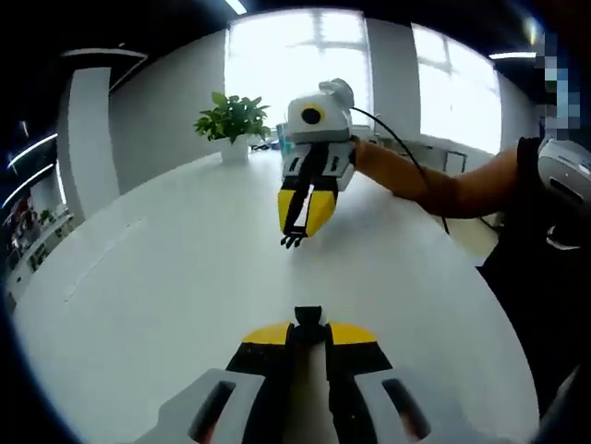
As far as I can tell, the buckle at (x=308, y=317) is 13 cm from the camera.
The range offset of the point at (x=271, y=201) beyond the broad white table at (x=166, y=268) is 16 cm.
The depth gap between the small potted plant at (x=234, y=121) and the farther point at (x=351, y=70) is 97 cm.
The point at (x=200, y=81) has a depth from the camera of 162 cm.
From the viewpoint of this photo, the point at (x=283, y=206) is 20 cm away.
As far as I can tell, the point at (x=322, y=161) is 25 cm from the camera.
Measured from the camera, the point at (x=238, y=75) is 171 cm away.
